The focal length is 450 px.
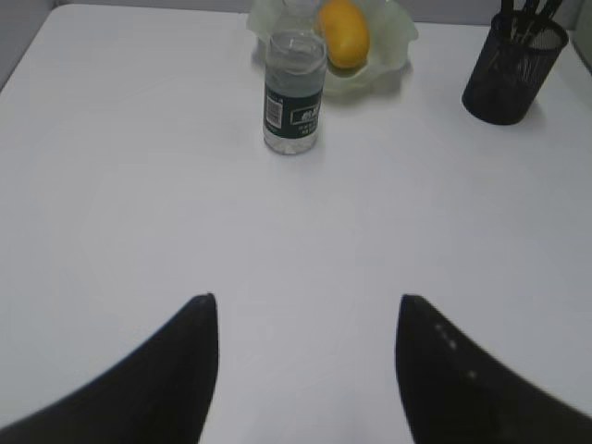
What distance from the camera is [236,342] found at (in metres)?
0.35

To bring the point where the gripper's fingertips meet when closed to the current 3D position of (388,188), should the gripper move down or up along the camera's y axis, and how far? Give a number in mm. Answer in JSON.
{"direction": "up", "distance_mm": 51}

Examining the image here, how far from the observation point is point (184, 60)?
1.894ft

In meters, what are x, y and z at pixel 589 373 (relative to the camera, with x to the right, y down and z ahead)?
(0.229, 0.130, 0.358)

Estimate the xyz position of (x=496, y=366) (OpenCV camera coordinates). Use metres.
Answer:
(0.036, 0.029, 0.084)

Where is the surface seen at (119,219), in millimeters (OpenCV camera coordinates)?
(-160, 11, 414)

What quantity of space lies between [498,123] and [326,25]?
0.796 ft

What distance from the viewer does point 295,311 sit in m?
0.37

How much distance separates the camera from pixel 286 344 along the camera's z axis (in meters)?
0.35

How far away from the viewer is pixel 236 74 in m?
0.57

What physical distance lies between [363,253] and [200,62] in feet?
1.09

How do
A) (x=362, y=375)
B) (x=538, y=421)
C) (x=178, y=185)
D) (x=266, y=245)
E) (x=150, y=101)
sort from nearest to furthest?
(x=538, y=421) < (x=362, y=375) < (x=266, y=245) < (x=178, y=185) < (x=150, y=101)

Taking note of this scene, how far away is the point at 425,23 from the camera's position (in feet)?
2.25

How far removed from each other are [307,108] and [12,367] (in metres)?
0.32

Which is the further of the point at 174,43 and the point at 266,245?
the point at 174,43

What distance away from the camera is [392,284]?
39.5cm

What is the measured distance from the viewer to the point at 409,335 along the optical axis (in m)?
0.11

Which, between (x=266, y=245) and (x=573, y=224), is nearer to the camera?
(x=266, y=245)

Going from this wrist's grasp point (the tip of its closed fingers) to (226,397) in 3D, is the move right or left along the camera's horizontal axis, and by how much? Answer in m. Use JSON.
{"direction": "left", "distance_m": 0.052}

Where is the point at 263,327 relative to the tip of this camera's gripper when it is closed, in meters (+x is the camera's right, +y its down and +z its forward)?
(-0.028, 0.064, 0.239)

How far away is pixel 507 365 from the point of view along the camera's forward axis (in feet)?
1.17

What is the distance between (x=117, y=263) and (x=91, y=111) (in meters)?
0.21

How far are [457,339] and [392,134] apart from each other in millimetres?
448

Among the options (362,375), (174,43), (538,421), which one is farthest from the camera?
(174,43)

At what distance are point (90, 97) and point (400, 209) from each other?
0.36 metres

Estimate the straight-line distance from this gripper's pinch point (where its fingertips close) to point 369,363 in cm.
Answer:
25.0

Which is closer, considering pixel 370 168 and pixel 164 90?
pixel 370 168
